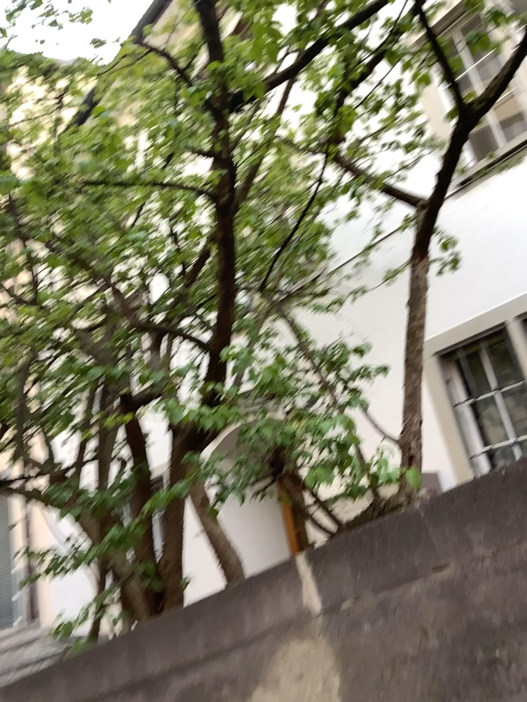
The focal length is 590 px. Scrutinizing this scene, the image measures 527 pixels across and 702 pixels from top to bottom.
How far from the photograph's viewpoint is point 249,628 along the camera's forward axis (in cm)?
152

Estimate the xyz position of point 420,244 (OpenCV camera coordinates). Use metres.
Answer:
(0.54, -0.37, 2.06)

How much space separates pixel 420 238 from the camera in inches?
80.1

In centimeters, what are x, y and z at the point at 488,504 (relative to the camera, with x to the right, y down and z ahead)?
(47, 33, 123)

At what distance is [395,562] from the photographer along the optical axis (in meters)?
1.33

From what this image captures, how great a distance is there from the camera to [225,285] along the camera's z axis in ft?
6.78

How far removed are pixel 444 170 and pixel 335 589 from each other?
4.14 ft

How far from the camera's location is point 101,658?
1838 mm

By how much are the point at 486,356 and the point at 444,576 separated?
361 centimetres

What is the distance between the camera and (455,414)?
479 cm

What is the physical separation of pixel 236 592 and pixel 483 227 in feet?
12.7

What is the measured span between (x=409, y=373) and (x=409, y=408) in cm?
15

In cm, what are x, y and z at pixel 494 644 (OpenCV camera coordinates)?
(46, 59, 117)

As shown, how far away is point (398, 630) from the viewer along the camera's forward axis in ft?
4.23

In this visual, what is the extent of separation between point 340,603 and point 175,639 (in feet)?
1.82

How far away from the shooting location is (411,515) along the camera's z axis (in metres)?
1.32

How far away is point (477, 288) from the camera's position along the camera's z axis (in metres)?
4.57
